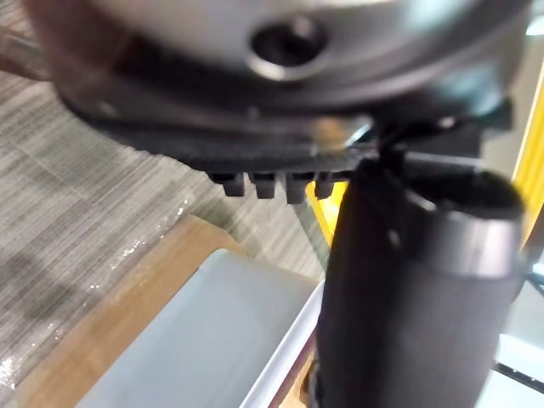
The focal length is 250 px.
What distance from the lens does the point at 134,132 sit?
52 millimetres

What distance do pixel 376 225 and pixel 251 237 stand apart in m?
1.037

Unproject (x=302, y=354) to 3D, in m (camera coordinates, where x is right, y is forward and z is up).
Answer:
(0.028, 0.385, -0.207)

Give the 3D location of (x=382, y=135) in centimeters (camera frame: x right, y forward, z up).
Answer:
(2.0, 5.2, 1.7)

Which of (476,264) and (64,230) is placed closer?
(476,264)

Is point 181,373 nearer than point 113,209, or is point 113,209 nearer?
point 181,373

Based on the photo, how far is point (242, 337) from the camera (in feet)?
1.366

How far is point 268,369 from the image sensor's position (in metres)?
0.363

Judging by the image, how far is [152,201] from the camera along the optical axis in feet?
2.354

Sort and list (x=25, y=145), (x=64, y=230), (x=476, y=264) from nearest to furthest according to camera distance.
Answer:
(x=476, y=264) → (x=25, y=145) → (x=64, y=230)

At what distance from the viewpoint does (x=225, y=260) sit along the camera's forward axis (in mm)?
572

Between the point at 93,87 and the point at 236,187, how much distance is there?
0.097 metres

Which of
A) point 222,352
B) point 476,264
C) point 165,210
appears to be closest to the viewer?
point 476,264

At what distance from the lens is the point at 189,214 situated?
0.778 metres

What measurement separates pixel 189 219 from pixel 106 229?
0.203 m

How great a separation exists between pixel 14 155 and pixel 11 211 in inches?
4.47

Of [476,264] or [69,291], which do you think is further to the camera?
[69,291]

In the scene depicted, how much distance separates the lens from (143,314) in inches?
22.94

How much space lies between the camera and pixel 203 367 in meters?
0.415

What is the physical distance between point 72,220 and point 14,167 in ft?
0.493

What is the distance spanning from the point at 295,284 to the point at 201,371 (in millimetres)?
205

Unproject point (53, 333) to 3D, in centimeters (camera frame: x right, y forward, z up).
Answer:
(-56.7, 61.9, -28.4)

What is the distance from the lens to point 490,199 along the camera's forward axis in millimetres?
47
